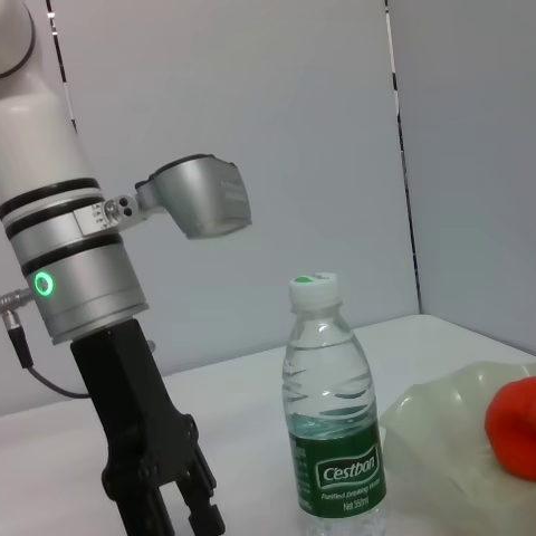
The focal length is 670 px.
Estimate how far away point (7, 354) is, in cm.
79.4
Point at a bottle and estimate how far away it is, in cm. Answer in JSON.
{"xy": [328, 391], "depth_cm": 42.0}
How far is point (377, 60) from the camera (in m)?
0.890
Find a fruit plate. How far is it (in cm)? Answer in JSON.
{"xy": [426, 434], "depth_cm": 52.5}
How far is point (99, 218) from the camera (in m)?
0.374
